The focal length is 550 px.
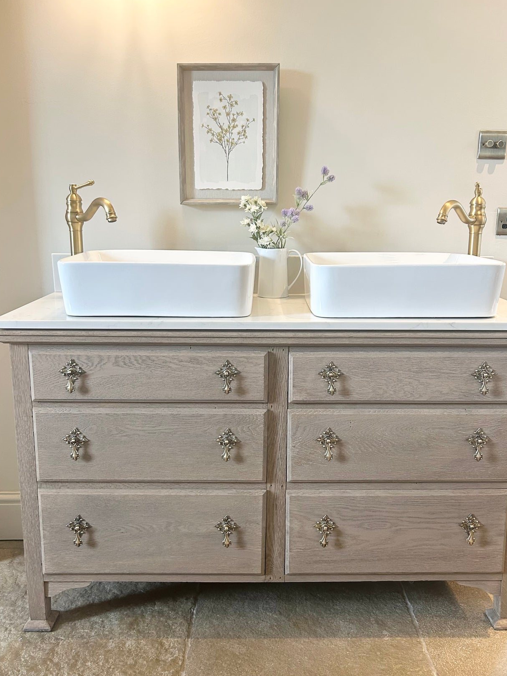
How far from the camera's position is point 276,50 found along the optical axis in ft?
5.70

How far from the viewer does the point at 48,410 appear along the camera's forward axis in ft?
4.72

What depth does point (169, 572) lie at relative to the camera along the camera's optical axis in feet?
4.96

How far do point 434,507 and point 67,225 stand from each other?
56.3 inches

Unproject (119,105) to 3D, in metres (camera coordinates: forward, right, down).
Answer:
(1.78, -0.43, -0.75)

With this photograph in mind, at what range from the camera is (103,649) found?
1.48 metres

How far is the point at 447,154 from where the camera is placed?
179 cm

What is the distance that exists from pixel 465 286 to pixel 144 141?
1.11m

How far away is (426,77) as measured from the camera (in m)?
1.75

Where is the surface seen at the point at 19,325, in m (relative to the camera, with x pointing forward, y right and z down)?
(1.37, -0.57, -0.03)

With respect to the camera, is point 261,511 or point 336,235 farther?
point 336,235

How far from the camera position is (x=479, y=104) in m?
1.76

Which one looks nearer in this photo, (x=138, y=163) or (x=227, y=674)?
(x=227, y=674)

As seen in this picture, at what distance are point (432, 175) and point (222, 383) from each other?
101cm

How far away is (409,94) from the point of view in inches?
69.4

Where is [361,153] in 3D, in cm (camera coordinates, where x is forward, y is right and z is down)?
(180, 36, -60)

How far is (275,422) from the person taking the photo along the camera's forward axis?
4.73ft

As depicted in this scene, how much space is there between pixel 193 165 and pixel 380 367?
3.02 ft

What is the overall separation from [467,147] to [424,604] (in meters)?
1.44

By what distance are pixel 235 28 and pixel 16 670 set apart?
1.91 metres

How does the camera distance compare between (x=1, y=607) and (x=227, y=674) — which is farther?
(x=1, y=607)
